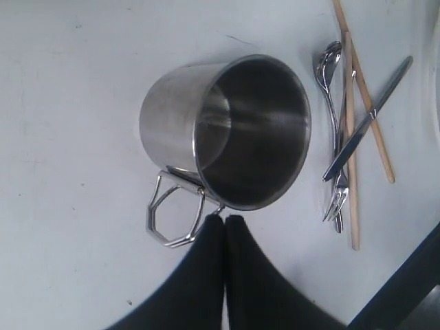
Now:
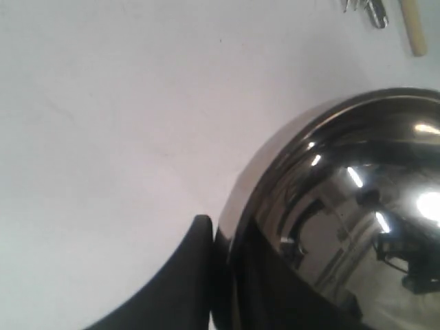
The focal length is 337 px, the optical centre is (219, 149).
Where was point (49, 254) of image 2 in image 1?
out of view
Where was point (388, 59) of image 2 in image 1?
[339, 250]
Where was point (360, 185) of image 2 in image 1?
out of view
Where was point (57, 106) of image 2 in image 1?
[176, 254]
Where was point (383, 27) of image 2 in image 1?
[340, 232]
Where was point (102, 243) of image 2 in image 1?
out of view
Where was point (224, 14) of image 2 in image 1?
[266, 216]
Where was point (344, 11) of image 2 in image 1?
[322, 221]
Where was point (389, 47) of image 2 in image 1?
[341, 243]
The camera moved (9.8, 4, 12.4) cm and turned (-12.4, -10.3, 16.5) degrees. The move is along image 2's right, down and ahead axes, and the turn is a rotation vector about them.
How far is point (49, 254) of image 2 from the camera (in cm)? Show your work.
In image 1: out of view, so can't triangulate
Depth ≈ 15.2 cm
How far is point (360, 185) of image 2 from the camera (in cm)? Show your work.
In image 1: out of view, so can't triangulate
Depth ≈ 13.4 cm
